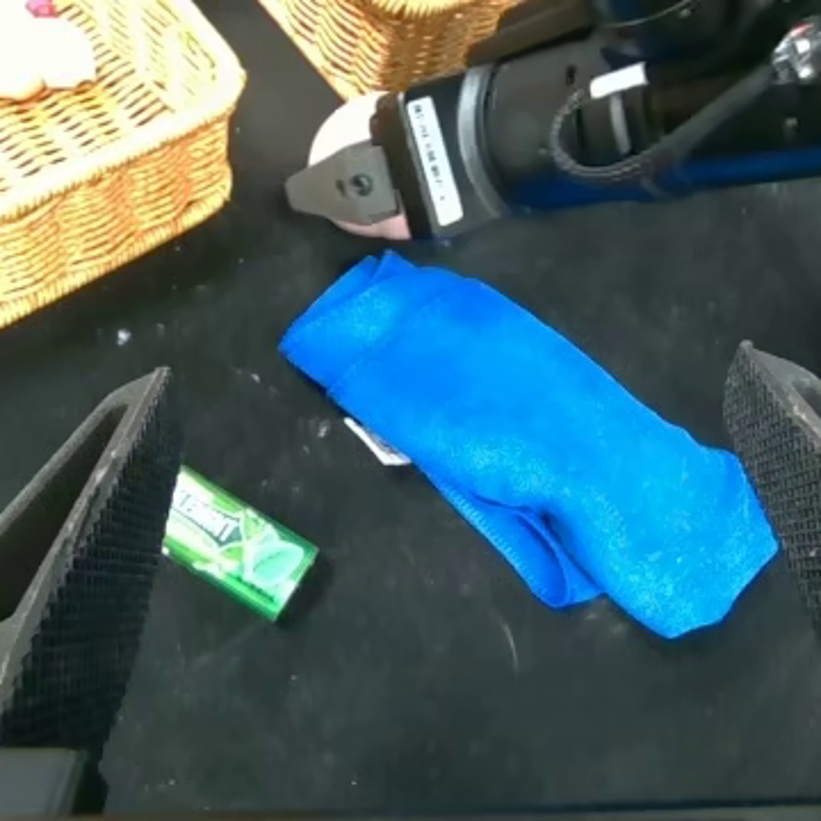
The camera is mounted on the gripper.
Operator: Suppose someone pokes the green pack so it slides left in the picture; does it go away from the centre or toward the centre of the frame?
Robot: away from the centre
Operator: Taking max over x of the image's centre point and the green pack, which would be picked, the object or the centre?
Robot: the centre
